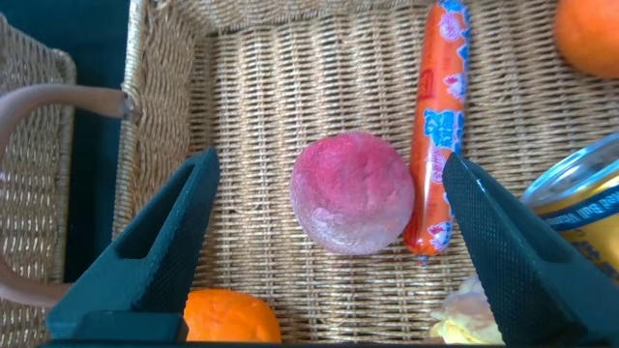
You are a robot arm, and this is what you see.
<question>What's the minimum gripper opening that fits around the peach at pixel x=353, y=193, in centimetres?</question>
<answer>6.7</answer>
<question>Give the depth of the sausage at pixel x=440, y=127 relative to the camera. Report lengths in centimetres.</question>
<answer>18.9</answer>
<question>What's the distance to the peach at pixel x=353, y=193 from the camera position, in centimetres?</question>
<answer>16.0</answer>
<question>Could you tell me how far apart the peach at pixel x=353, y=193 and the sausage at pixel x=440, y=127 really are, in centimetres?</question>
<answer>7.4</answer>
